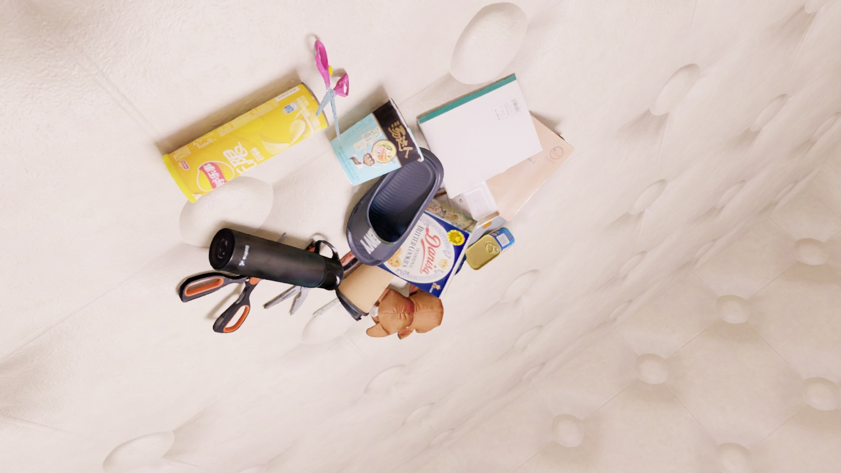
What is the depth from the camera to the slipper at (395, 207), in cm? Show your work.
Opposite edges: (435, 155), (354, 256)
Real size across the line of sight ≈ 22.4 cm
Size in the image = √((435 - 354)² + (256 - 155)²) = 129 px
Focal length ≈ 600 px
Depth = focal length · real size / size in the image = 600 · 22.4 / 129 = 104.2 cm
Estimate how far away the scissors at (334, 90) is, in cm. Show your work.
Opposite edges: (316, 39), (336, 137)
Real size across the line of sight ≈ 13.7 cm
Size in the image = √((336 - 316)² + (137 - 39)²) = 100 px
Depth = focal length · real size / size in the image = 600 · 13.7 / 100 = 82.2 cm
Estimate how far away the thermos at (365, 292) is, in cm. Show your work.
Opposite edges: (385, 270), (352, 317)
Real size across the line of sight ≈ 11.9 cm
Size in the image = √((385 - 352)² + (317 - 270)²) = 57 px
Depth = focal length · real size / size in the image = 600 · 11.9 / 57 = 125.3 cm
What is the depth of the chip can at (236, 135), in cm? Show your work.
Opposite edges: (175, 182), (318, 101)
Real size across the line of sight ≈ 22.1 cm
Size in the image = √((318 - 175)² + (182 - 101)²) = 164 px
Depth = focal length · real size / size in the image = 600 · 22.1 / 164 = 80.9 cm
